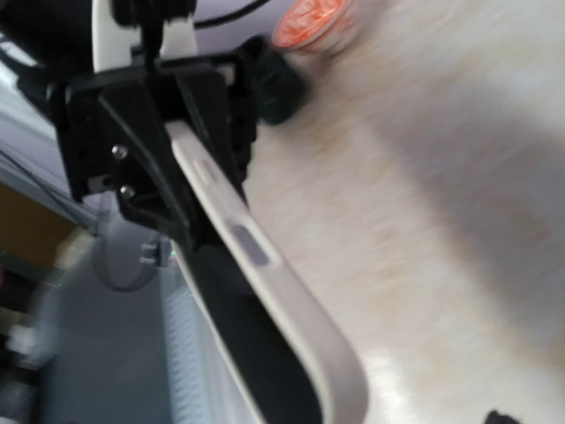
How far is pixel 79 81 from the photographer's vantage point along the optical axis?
0.19 m

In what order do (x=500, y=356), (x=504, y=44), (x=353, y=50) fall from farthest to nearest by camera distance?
(x=353, y=50), (x=504, y=44), (x=500, y=356)

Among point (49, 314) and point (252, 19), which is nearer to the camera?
point (252, 19)

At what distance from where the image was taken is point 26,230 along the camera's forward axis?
149.1 centimetres

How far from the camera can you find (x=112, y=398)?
52.7 cm

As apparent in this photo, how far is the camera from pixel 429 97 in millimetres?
414

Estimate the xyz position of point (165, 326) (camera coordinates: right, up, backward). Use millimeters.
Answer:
(-135, -137, -524)

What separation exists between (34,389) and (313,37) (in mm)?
695

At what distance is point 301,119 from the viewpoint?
0.55 meters

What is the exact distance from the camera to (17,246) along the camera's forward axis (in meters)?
1.49

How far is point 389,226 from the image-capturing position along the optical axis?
37.8cm

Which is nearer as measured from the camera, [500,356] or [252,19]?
[500,356]

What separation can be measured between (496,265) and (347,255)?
13.4cm

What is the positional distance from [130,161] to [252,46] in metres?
0.41

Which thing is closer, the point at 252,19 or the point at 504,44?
the point at 504,44

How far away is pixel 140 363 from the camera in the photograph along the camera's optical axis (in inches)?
20.61

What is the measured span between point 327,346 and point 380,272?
27.9 centimetres

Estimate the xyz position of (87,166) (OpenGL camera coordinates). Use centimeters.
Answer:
(-9.1, 2.2, -20.6)

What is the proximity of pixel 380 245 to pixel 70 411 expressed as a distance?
50.8 centimetres

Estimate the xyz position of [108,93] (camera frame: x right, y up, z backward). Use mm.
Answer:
(-71, 49, -177)

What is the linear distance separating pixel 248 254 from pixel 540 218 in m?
0.26

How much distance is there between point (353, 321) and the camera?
357mm

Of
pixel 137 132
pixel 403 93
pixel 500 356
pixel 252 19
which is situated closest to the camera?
pixel 137 132
